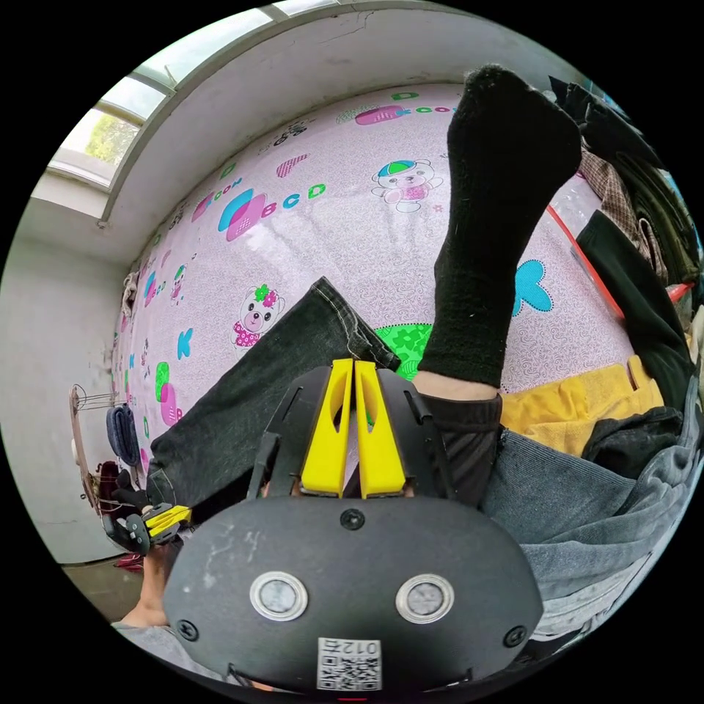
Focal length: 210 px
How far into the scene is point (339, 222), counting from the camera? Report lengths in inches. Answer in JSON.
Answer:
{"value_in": 18.1}
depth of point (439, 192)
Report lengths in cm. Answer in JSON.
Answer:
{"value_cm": 38.4}
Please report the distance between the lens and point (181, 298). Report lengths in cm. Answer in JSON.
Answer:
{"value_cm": 67.8}
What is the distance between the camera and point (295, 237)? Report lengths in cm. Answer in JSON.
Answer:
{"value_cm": 49.7}
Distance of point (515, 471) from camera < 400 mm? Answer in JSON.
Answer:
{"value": true}
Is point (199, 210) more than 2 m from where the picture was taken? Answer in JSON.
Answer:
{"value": false}
